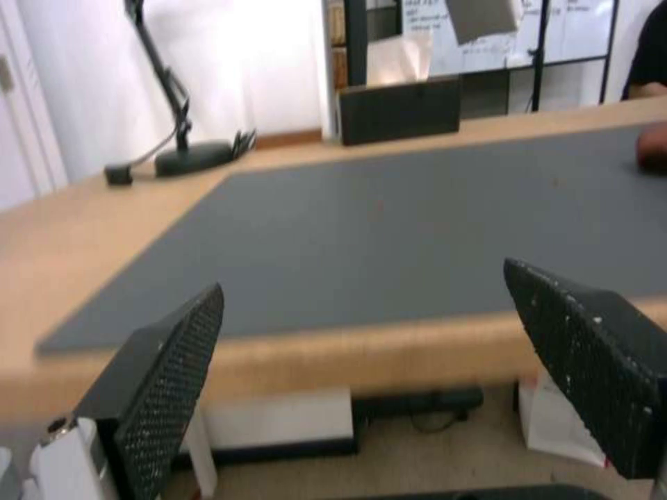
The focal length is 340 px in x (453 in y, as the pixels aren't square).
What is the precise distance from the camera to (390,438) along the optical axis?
3.735ft

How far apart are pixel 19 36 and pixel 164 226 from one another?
54.4 cm

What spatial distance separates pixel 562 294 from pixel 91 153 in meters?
0.878

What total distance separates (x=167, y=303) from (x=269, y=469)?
95.0cm

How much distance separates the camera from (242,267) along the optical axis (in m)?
0.294

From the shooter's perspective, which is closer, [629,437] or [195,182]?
[629,437]

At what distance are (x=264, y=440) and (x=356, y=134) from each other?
2.573 ft

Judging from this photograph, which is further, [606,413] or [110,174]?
[110,174]

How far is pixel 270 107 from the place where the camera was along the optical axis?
2.353ft

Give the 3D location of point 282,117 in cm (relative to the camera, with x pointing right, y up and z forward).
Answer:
(-11.2, 22.0, 72.5)

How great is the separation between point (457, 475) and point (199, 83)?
41.96 inches

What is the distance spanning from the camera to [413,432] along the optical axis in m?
1.140

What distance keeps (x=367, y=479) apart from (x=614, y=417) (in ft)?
3.608

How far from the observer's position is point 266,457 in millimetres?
1063

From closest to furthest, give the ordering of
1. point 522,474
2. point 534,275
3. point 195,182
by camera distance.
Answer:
point 534,275
point 195,182
point 522,474

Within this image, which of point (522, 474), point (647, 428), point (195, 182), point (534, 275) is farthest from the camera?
point (522, 474)

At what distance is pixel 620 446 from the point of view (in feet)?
0.219

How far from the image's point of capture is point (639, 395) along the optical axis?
0.204ft

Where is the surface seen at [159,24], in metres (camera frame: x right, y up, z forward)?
(-0.349, 0.344, 0.667)

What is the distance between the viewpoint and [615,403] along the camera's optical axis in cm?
6.7

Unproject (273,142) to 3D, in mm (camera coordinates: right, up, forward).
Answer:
(-134, 184, 740)

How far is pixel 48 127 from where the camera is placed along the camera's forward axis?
0.693 m

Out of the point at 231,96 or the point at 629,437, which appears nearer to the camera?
the point at 629,437
